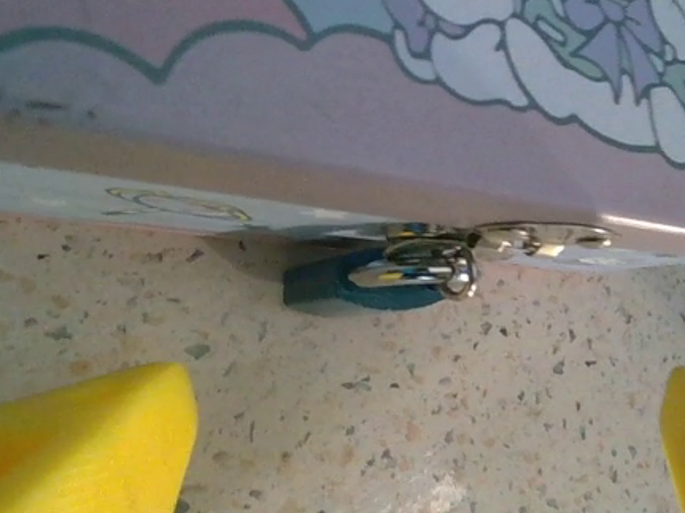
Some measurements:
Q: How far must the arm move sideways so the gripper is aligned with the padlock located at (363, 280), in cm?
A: left: 1.1 centimeters
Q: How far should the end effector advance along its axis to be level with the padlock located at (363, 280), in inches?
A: 0.6 inches
